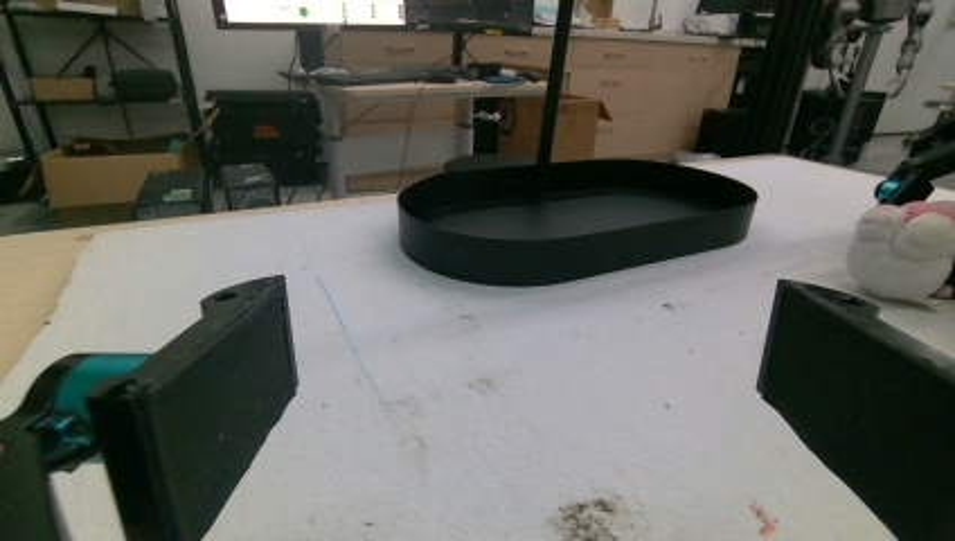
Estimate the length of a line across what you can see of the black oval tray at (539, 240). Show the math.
Real size ≈ 25.3 cm
Opposite edges: (402, 236), (752, 208)
Size in the image = √((752 − 402)² + (236 − 208)²) = 351 px
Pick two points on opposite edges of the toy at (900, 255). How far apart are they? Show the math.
Real size ≈ 5.4 cm
Opposite edges: (900, 206), (900, 298)
Size in the image = 298 − 206 = 92 px
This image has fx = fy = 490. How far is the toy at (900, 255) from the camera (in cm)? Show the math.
Depth = focal length × real size ÷ size in the image = 490 × 5.4 ÷ 92 = 28.8 cm
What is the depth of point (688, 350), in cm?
23.9
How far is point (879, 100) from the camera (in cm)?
336.1
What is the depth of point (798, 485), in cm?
16.6
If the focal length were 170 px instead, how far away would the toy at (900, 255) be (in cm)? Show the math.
Depth = focal length × real size ÷ size in the image = 170 × 5.4 ÷ 92 = 10.0 cm
